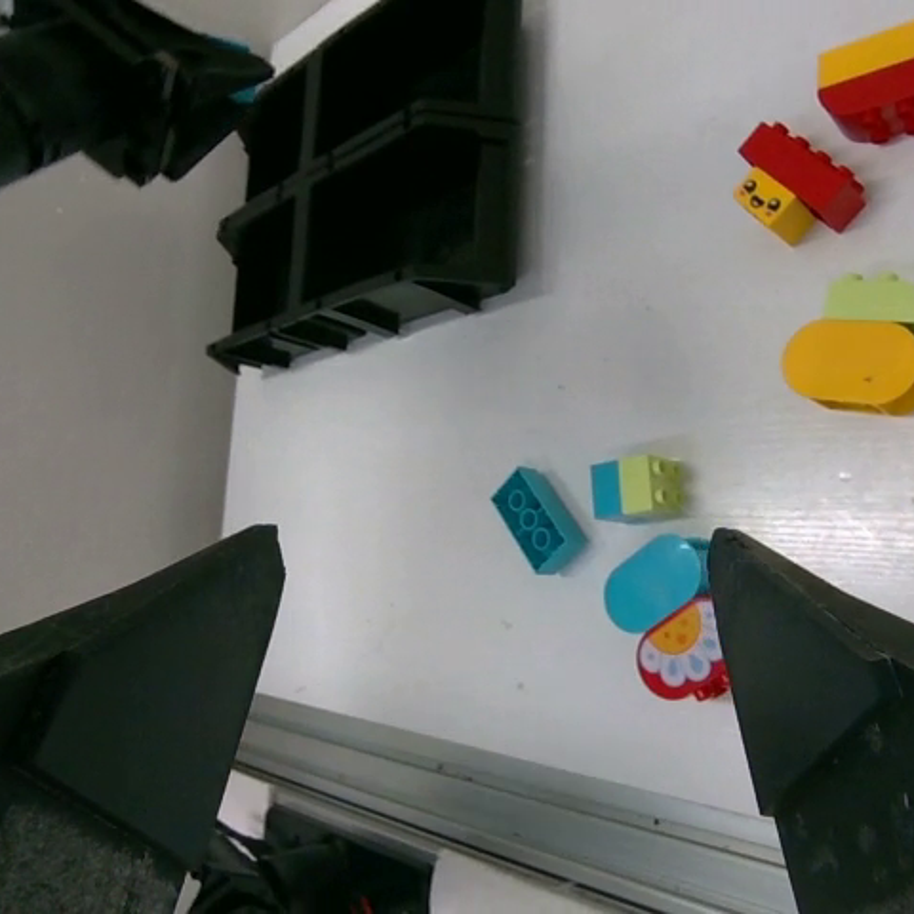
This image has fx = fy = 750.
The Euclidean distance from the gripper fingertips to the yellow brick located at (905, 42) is 0.345 m.
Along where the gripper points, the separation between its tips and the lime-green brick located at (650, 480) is 0.168 m.
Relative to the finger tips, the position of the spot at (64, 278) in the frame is higher.
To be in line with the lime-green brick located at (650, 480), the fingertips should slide 0.074 m to the right.
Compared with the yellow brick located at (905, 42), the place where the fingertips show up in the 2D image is lower.
